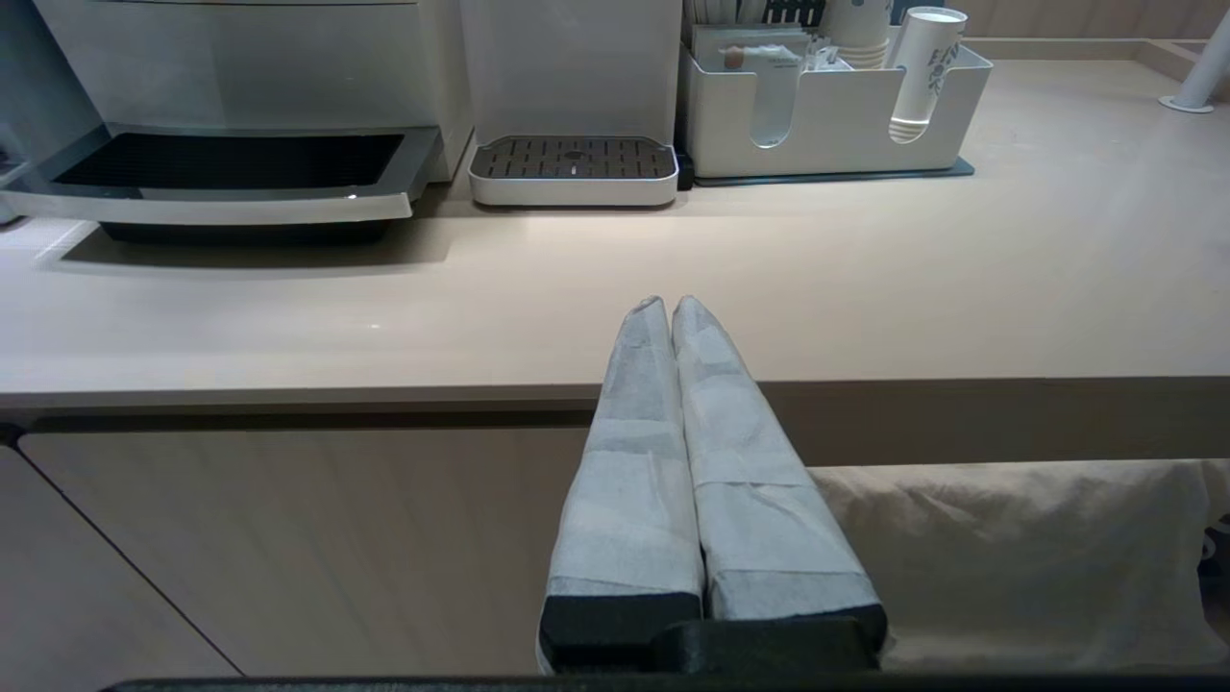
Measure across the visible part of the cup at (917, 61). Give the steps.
Actual size ≈ 5.3 cm
Edge pixels: (892, 51), (946, 73)
Size in the image = √((946 - 892)² + (73 - 51)²) = 58 px
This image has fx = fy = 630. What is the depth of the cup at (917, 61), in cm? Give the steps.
Distance = focal length × actual size / size in the image = 630 × 5.3 / 58 = 57.6 cm
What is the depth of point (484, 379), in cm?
39.9
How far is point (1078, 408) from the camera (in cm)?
43.2
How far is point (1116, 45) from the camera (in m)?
0.924
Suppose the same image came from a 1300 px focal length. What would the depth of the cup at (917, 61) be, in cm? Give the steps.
Distance = focal length × actual size / size in the image = 1300 × 5.3 / 58 = 118.8 cm
